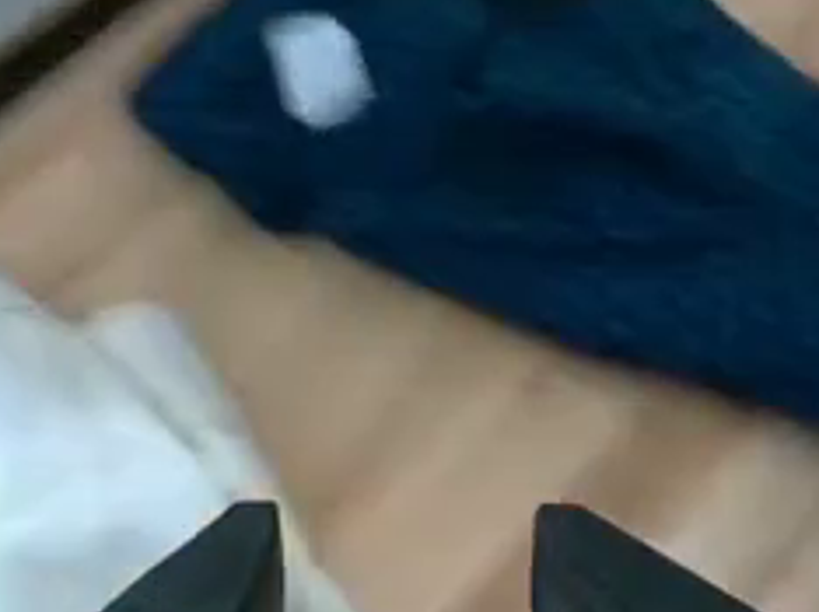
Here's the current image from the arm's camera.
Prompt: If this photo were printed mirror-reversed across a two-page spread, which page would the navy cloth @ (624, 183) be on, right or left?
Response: left

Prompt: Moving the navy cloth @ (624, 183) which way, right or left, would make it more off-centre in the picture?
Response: right

